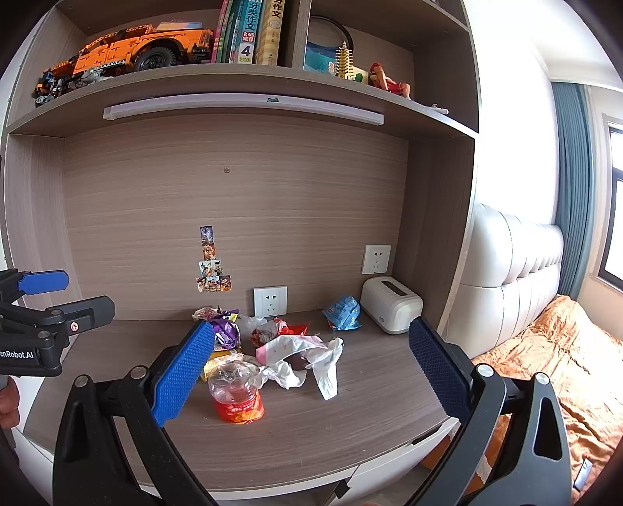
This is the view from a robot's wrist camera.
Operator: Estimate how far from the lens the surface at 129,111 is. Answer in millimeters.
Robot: 250 mm.
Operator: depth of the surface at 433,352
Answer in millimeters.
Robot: 86 mm.
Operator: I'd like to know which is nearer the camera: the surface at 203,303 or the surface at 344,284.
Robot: The surface at 203,303.
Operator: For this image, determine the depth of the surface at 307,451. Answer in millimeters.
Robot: 268 mm.
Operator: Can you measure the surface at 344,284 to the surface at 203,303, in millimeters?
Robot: 384 mm.
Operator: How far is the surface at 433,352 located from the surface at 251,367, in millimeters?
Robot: 378 mm.
